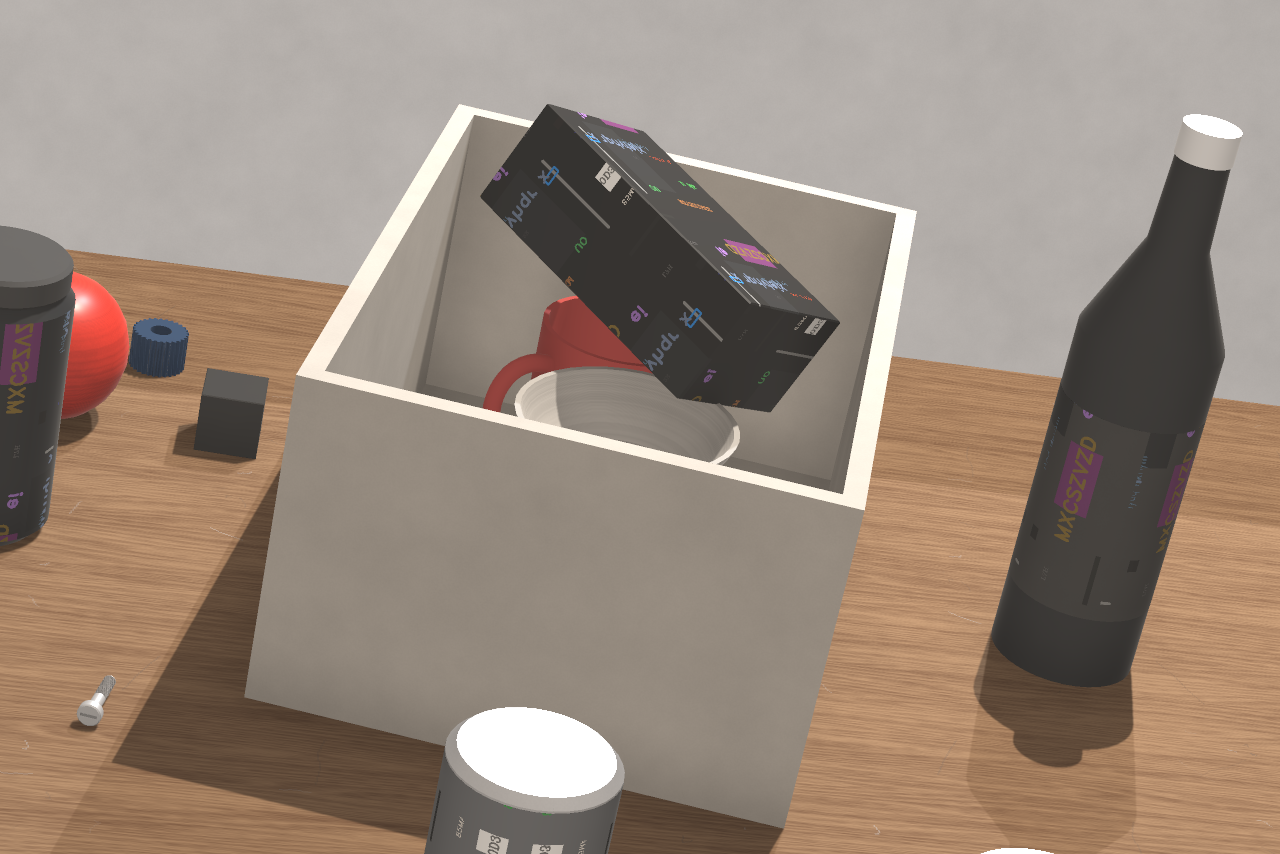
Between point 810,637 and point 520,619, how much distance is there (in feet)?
0.44

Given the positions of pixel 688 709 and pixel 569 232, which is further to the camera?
pixel 569 232

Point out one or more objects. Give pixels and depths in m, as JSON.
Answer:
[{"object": "cube", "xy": [231, 413], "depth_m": 1.680}, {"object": "gear", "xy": [158, 347], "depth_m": 1.750}]

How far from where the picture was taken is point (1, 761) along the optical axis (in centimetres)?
139.2

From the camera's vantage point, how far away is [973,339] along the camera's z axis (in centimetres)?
207.3

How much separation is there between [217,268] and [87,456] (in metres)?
0.35

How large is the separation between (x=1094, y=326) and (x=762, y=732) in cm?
28.9

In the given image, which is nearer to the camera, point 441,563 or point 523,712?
point 523,712

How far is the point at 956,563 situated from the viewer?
5.716 ft

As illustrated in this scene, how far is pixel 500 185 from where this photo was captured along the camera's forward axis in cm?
163.7

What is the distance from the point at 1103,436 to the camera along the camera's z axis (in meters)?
1.58

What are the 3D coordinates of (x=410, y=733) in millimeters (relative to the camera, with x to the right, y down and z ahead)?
(-107, 143, 1474)

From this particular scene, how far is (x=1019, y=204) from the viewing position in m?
2.03

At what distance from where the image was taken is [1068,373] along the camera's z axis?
160.0 centimetres

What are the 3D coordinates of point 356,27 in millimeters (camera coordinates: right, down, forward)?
(-173, -244, 1928)

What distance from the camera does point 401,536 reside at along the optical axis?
56.34 inches

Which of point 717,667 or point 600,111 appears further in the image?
point 600,111

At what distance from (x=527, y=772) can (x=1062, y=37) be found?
0.87 m
